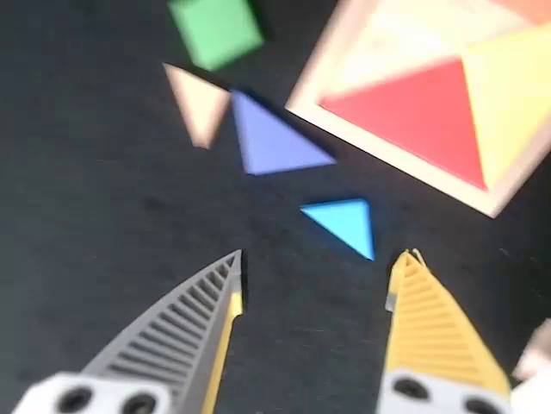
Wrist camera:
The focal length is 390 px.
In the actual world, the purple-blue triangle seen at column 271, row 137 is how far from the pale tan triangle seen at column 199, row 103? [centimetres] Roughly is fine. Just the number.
4

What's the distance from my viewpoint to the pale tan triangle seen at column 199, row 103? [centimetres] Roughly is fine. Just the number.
22

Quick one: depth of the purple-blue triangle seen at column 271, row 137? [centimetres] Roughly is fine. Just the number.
21

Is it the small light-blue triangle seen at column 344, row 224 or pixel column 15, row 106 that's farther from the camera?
pixel column 15, row 106

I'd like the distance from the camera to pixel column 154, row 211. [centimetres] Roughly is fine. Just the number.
25

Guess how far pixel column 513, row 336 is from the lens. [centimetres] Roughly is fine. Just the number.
23

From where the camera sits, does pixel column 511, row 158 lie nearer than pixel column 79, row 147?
Yes

